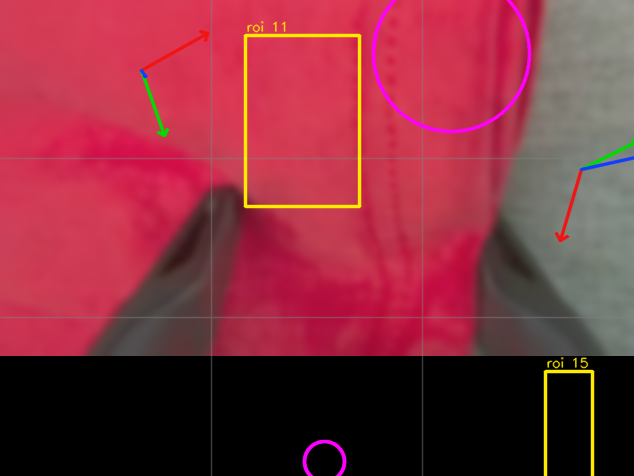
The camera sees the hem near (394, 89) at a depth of 8 cm.
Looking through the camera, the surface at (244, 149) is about 10 cm away.
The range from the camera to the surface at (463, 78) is 8 cm.
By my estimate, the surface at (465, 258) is 9 cm from the camera.
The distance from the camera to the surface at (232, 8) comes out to 9 cm.
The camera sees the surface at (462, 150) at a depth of 8 cm.
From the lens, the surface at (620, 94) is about 8 cm away.
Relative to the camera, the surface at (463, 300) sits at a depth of 9 cm.
